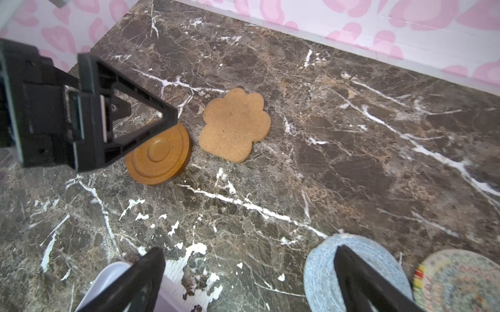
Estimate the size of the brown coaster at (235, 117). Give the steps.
Physical span ~ 11.1 cm
Opposite edges: (222, 157), (247, 95)
Apparent span = sqrt((247 - 222)**2 + (157 - 95)**2) = 67 px
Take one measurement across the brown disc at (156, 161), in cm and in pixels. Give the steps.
Physical span ~ 10.5 cm
Opposite edges: (131, 176), (191, 142)
Apparent span = sqrt((191 - 131)**2 + (176 - 142)**2) = 69 px
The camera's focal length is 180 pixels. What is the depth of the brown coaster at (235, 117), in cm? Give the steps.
Depth = focal length * physical span / apparent span = 180 * 11.1 / 67 = 29.8 cm
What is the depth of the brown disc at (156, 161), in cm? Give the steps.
Depth = focal length * physical span / apparent span = 180 * 10.5 / 69 = 27.4 cm
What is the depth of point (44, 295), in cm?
24.7
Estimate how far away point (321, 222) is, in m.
0.224
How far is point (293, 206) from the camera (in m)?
0.236
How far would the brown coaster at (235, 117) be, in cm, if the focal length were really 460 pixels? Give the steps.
Depth = focal length * physical span / apparent span = 460 * 11.1 / 67 = 76.2 cm
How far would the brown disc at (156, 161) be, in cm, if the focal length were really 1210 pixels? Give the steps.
Depth = focal length * physical span / apparent span = 1210 * 10.5 / 69 = 184.1 cm
